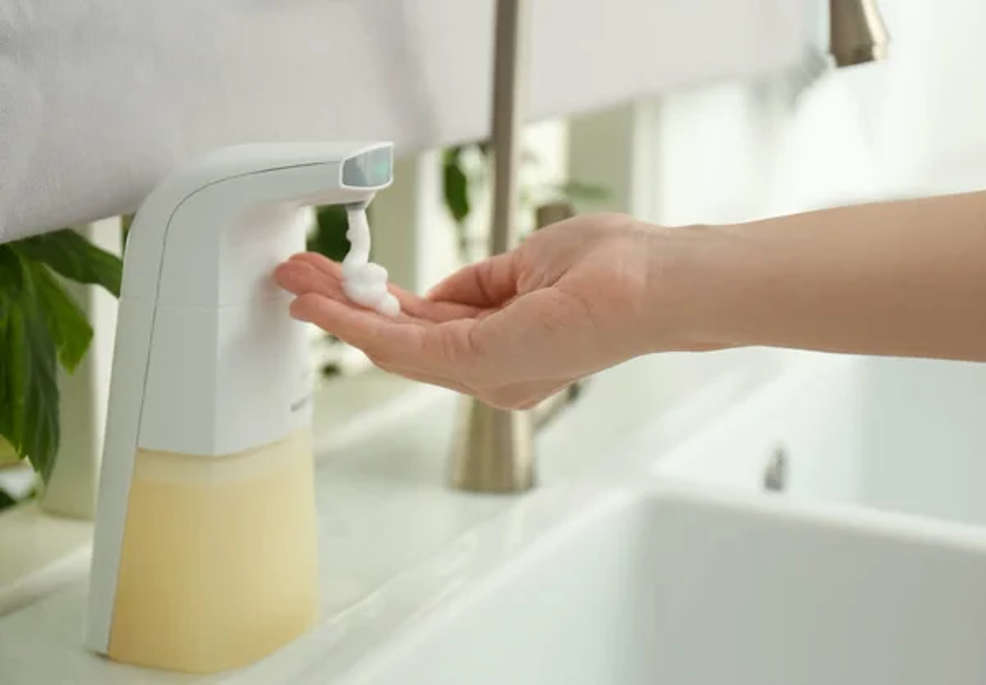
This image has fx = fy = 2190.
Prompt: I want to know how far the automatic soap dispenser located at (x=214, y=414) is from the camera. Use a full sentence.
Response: In this image, the depth of the automatic soap dispenser located at (x=214, y=414) is roughly 77.9 cm.

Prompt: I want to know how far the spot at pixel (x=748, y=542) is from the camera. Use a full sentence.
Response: In this image, the depth of the spot at pixel (x=748, y=542) is roughly 97.5 cm.

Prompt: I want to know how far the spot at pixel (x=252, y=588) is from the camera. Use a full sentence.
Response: In this image, the depth of the spot at pixel (x=252, y=588) is roughly 80.3 cm.

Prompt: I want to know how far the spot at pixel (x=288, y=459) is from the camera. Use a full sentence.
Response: In this image, the depth of the spot at pixel (x=288, y=459) is roughly 81.5 cm.

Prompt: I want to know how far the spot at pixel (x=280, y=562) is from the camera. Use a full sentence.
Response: In this image, the depth of the spot at pixel (x=280, y=562) is roughly 81.5 cm.

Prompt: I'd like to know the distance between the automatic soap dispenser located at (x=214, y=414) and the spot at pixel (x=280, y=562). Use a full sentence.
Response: The 3D distance between the automatic soap dispenser located at (x=214, y=414) and the spot at pixel (x=280, y=562) comes to 7.0 cm.

